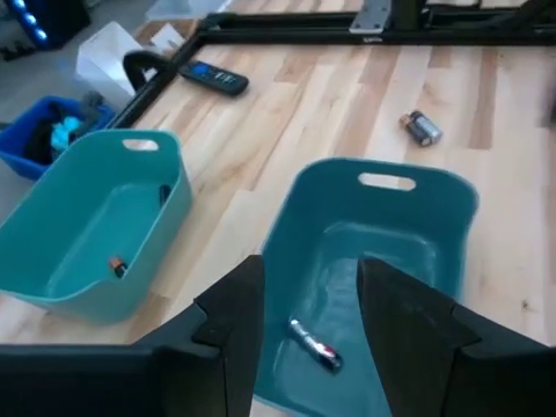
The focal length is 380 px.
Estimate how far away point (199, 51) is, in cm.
69.1
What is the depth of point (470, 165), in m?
0.401
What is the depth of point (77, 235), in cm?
43.5
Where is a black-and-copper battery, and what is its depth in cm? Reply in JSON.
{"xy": [419, 126], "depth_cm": 43.3}
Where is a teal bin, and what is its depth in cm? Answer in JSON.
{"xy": [103, 210], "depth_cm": 46.2}
